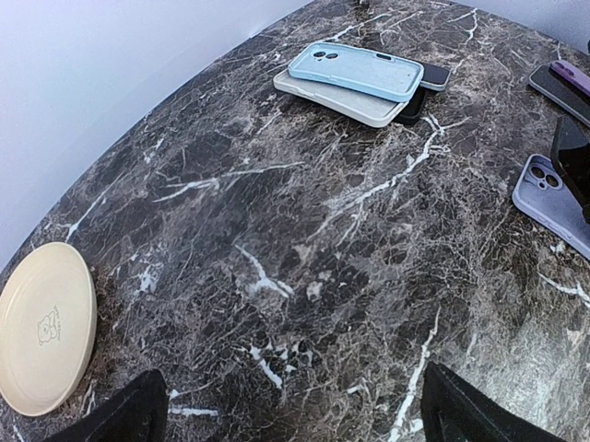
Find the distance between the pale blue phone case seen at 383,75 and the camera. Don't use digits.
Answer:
thirty-one centimetres
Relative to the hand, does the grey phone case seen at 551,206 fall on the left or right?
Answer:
right
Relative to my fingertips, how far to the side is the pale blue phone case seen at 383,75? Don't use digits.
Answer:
right: ten centimetres
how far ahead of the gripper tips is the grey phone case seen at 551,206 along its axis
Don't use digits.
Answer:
fifteen centimetres
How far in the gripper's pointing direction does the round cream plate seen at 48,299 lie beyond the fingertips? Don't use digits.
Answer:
sixteen centimetres
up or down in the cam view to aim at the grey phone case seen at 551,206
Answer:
up
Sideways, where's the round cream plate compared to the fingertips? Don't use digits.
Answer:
left: twenty-eight centimetres
